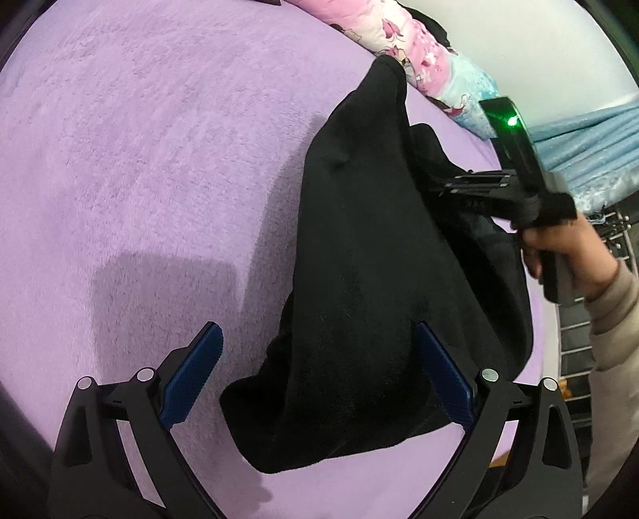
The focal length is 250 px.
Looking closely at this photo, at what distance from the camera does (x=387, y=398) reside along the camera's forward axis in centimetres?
10.2

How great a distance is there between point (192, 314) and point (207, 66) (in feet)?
0.804

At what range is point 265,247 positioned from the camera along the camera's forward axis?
16.7 centimetres

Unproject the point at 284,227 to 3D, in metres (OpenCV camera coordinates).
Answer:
(-0.023, -0.025, 0.181)

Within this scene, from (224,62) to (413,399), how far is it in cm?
33.9

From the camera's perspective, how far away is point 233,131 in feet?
0.585

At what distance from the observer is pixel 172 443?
0.042 metres

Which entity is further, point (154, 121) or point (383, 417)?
point (154, 121)

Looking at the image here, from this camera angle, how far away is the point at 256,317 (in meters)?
0.150

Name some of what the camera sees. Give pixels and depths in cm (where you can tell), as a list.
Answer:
- blue curtain (578, 135)
- metal rack (578, 347)
- purple bed cover (139, 159): 12.7 cm
- large black garment (359, 279)

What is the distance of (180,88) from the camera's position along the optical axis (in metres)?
0.158

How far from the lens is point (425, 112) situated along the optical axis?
50.9cm

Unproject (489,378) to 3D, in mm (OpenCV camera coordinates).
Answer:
(59, 39, 61)

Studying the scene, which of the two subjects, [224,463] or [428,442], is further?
[428,442]

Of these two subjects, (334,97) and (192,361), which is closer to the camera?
(192,361)

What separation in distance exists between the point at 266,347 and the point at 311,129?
212mm

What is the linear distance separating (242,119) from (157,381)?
0.207 metres

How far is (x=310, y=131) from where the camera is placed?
0.760 ft
